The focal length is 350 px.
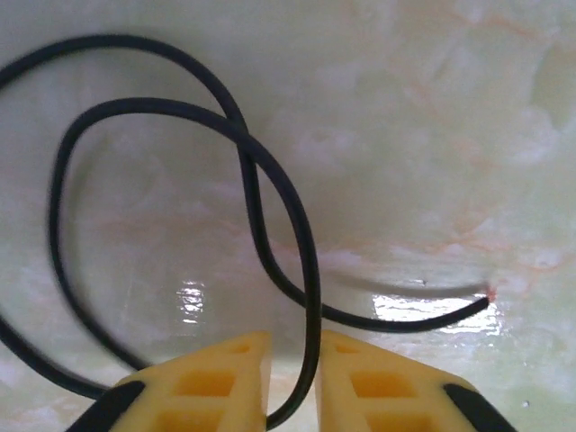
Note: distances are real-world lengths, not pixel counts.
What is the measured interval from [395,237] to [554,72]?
0.191 feet

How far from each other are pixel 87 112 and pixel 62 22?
0.022 m

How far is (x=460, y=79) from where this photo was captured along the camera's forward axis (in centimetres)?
9.0

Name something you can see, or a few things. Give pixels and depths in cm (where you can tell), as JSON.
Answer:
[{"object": "loose black cable", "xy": [270, 207]}, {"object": "glossy bench", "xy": [432, 108], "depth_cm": 9.2}]

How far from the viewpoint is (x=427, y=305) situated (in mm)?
103

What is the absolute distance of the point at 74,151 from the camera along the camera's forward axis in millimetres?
93

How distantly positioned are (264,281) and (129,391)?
0.152ft

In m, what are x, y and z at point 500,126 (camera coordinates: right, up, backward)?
(0.056, 0.024, -0.093)

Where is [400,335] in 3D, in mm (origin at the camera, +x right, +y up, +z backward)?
(34, -36, -105)

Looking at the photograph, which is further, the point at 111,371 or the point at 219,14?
the point at 111,371

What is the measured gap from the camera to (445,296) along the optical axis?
102mm

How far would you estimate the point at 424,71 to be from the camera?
3.54 inches

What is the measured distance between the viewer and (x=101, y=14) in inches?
3.41

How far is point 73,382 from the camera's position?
107 millimetres

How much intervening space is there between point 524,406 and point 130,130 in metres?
0.143

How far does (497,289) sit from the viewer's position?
0.102 metres

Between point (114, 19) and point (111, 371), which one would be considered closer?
point (114, 19)
